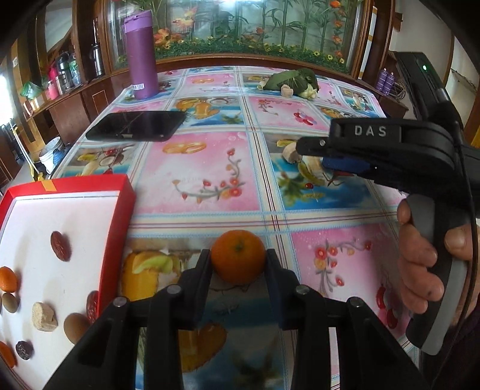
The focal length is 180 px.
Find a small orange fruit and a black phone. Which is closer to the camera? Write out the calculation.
Small orange fruit: pixel (237, 253), depth ≈ 10.4 cm
Black phone: pixel (134, 125), depth ≈ 22.6 cm
Depths: 10.4 < 22.6
Closer to the camera: small orange fruit
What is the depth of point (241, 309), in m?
0.112
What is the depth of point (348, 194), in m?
0.180
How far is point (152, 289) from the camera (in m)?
0.115
